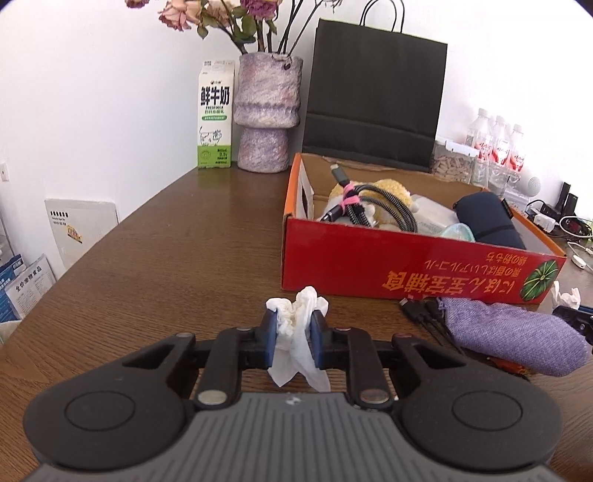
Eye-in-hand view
Q: What is the distance between the spot at (524,264) and the brown tabletop at pixel (193,259), measured point to point, in metres? Answer in a sentence.
A: It comes to 0.336 metres.
Q: Tell me how far into the scene the crumpled tissue at pixel (296,318) sits, measured from the camera. (in metres) Tell me briefly.
A: Roughly 0.145 metres from the viewpoint.
Q: Taking the red box at pixel (407,267) as the reference, how far behind it is the spot at (141,161) in depth, in metres? Tell me briefly.
A: By about 0.440 metres.
Q: 0.38 metres: is the brown tabletop at pixel (193,259) farther than that from the camera? Return a boolean.
A: false
Q: the spot at (524,264) or the spot at (399,175) nearer to camera
Tell me briefly.
A: the spot at (524,264)
Q: How much extra distance from the camera does the spot at (188,119) have compared with the spot at (526,277), in metres? Tell me briefly.
A: Estimated 0.375 metres.
Q: What depth does the camera see the spot at (464,128) at, in metres? Tell me briefly.
A: Approximately 0.532 metres.
Q: Give an estimate of the distance between the spot at (219,221) and the red box at pixel (407,267). (in metres) Tell me briefly.
A: About 0.233 metres apart.
